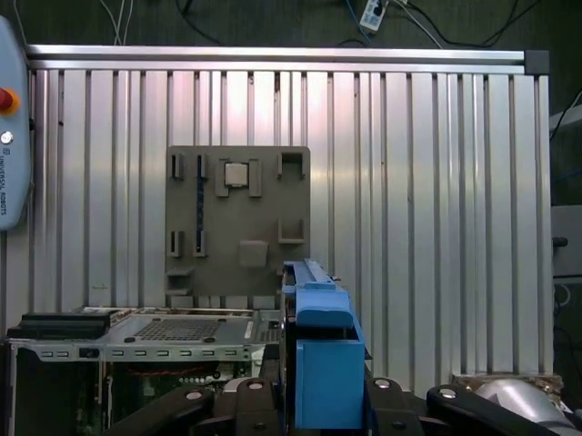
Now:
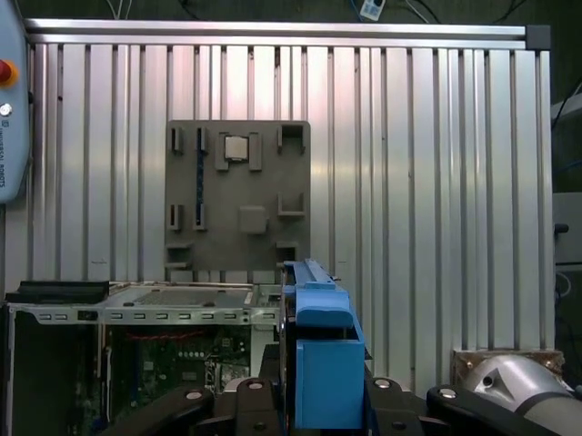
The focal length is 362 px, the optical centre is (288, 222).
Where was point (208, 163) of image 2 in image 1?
[208, 188]
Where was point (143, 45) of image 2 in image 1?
[143, 71]
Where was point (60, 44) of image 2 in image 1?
[61, 70]
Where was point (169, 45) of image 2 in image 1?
[169, 71]
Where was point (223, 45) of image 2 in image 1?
[223, 71]
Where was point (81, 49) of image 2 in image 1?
[82, 75]
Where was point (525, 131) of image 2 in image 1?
[524, 155]
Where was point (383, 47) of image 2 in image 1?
[382, 72]
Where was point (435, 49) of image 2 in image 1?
[434, 74]
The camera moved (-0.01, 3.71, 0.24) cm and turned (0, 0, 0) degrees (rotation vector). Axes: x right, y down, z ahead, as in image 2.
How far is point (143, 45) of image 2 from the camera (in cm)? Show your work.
Match in image 1: (143, 71)
Lens distortion: small
With the camera's turn undone = (143, 71) rotated by (0, 0, 0) degrees = (143, 71)
Shift in y = 71 - 45 = 26 px
Pixels from centre = 71 - 222 = -151 px
Depth = (focal length * move down - pixels from centre * move ahead) / shift = (362 * 3.71 - (-151) * 0.24) / 26 = (1343.02 - (-36.24)) / 26 = 1379.26 / 26 = 53.0 cm
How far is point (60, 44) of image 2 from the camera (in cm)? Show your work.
Match in image 1: (61, 70)
Lens distortion: small
With the camera's turn undone = (61, 70) rotated by (0, 0, 0) degrees = (61, 70)
Shift in y = 70 - 44 = 26 px
Pixels from centre = 70 - 222 = -152 px
Depth = (focal length * move down - pixels from centre * move ahead) / shift = (362 * 3.71 - (-152) * 0.24) / 26 = (1343.02 - (-36.48)) / 26 = 1379.5 / 26 = 53.1 cm
